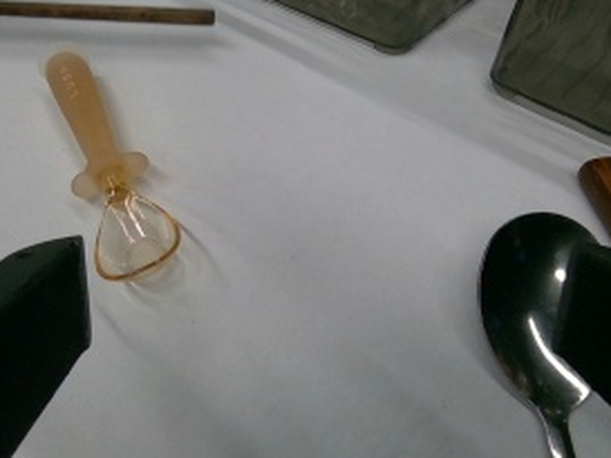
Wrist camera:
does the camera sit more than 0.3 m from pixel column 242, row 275 nope
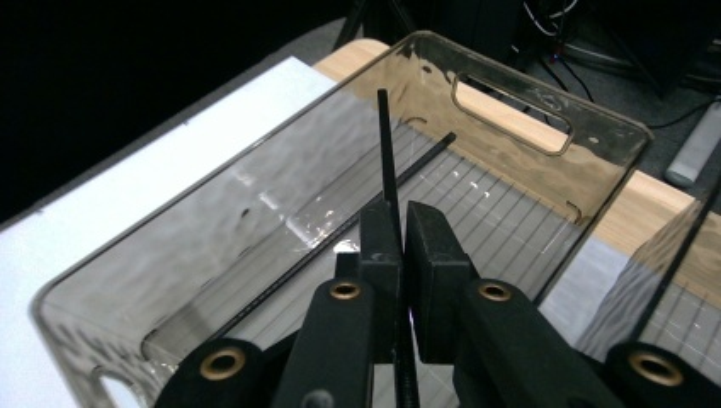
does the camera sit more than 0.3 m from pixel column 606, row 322 nope
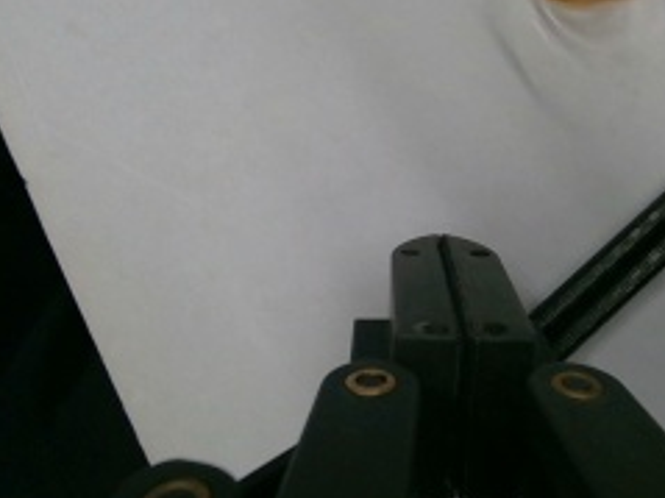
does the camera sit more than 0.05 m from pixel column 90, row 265 yep
